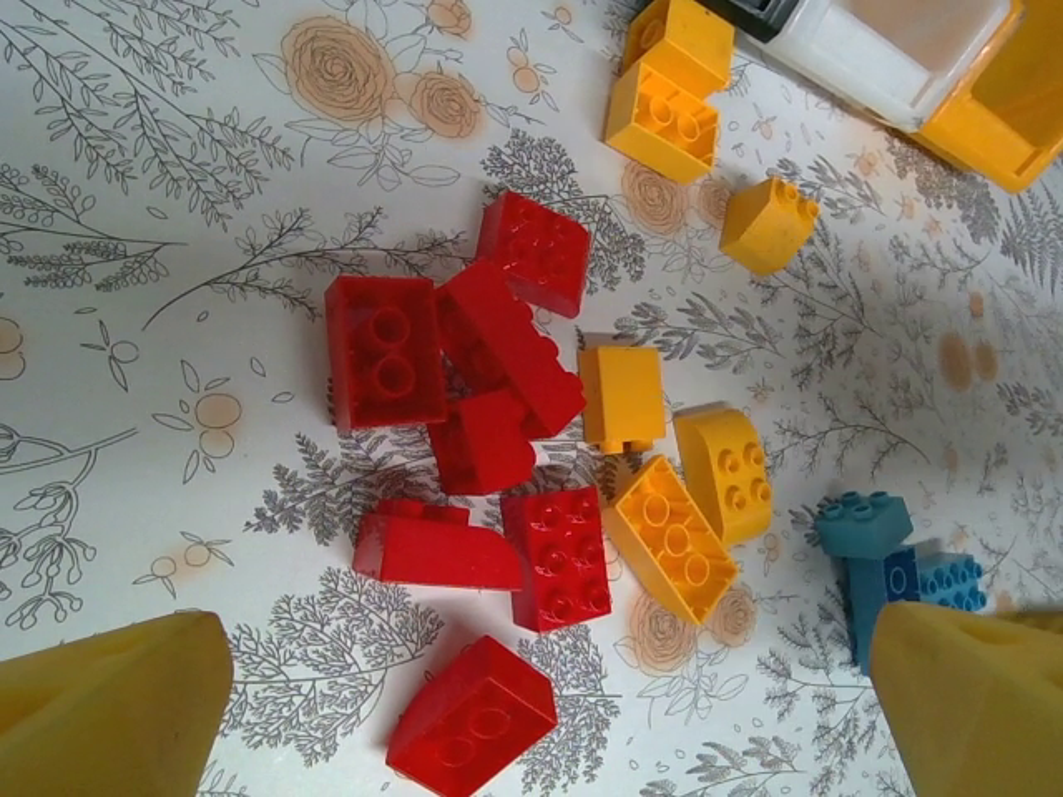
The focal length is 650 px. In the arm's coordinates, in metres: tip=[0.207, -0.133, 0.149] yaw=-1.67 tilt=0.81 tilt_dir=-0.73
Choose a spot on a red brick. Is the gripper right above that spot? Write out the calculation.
Red brick: pixel (474, 716)
Where the gripper would land: (325, 571)
Offset right in the picture ≈ 0.042 m
Offset up in the picture ≈ -0.045 m
Picture right, in the arm's axes = (cos(yaw), sin(yaw)) = (cos(-1.67), sin(-1.67)) = (-0.099, -0.995)
Picture up, in the arm's axes = (-sin(yaw), cos(yaw)) = (0.995, -0.099)
Move = offset right × picture right + offset up × picture up = 0.042 × (-0.099, -0.995) + (-0.045) × (0.995, -0.099) = (-0.049, -0.037) m
Target = tip + move = (0.207, -0.133) + (-0.049, -0.037) = (0.158, -0.170) m
Length of the move = √((-0.049)² + (-0.037)²) = 0.061 m
Lined up (within 0.02 m)? 0.061 ≥ 0.02, so no
